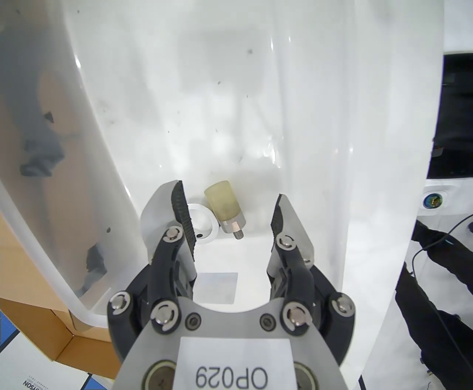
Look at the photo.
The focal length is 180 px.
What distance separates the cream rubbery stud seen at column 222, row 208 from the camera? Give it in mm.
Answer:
169mm
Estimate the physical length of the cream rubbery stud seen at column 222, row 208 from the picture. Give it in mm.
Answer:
63mm
